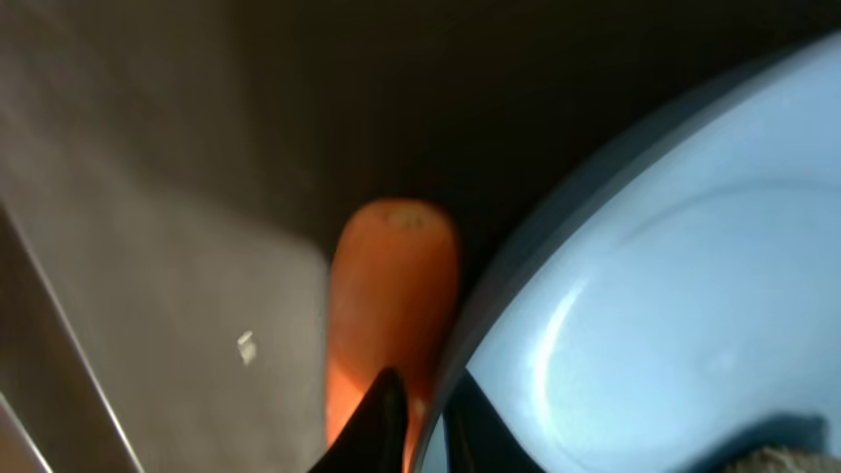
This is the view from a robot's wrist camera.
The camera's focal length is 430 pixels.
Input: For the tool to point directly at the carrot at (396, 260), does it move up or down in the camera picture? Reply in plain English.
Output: Shift up, then it points at the carrot.
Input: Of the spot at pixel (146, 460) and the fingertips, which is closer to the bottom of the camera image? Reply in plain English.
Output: The spot at pixel (146, 460) is closer to the bottom edge than the fingertips.
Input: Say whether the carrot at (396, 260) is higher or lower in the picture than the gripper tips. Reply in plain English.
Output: In the picture, the carrot at (396, 260) appears higher than the gripper tips.
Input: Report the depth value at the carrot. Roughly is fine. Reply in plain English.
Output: About 0.10 m.
